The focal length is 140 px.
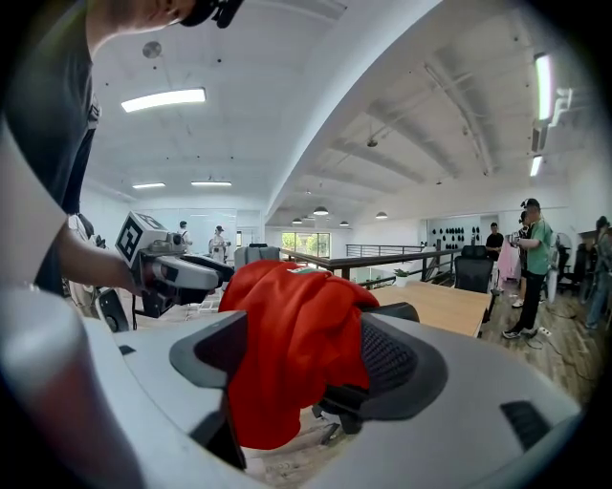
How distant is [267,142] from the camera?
3.43 meters

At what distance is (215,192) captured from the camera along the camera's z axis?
4.97 m

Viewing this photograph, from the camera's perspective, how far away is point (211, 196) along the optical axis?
4925 mm

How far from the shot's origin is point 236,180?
5197 mm

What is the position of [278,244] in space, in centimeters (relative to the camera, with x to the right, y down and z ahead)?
(-122.1, -4.9, 653.6)

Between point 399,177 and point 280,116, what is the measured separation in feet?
15.93

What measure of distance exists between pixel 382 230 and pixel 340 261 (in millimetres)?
6547

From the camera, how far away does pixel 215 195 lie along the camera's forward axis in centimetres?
497.7

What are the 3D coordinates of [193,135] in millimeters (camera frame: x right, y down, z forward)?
(-2883, -2845, 2625)

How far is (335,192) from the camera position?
246.66 inches

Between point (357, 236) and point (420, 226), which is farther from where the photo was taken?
point (357, 236)

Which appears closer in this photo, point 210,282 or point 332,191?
point 210,282

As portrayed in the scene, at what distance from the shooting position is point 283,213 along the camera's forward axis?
21.375ft

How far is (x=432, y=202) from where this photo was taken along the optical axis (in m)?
4.67

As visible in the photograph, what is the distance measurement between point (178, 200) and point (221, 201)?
5.771ft

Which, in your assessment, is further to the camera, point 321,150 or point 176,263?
point 321,150

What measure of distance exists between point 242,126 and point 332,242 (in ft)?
19.32

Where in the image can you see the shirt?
(292, 353)
